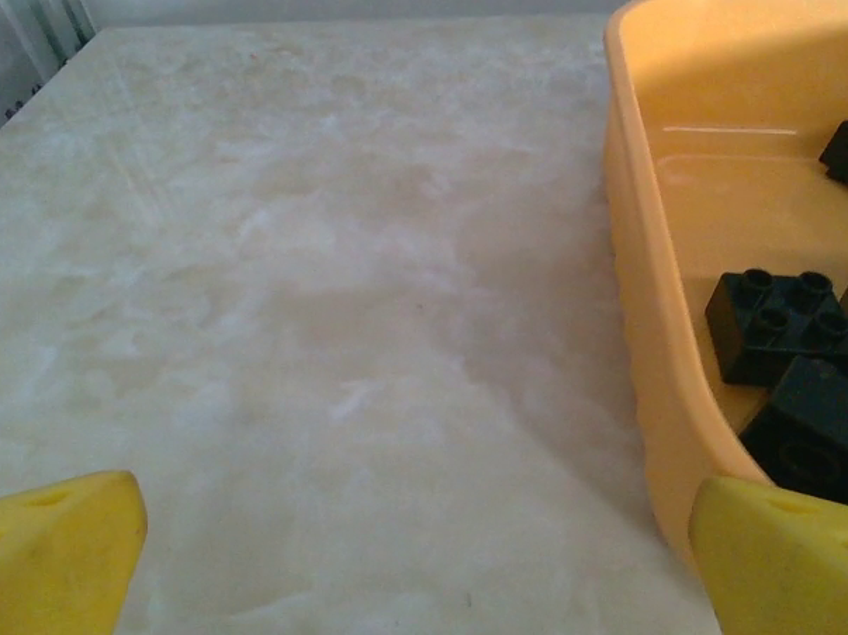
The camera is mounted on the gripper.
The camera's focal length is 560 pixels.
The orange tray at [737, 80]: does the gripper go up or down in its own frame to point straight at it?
Up
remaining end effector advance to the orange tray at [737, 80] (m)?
0.191 m
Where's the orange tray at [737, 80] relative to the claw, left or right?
Right
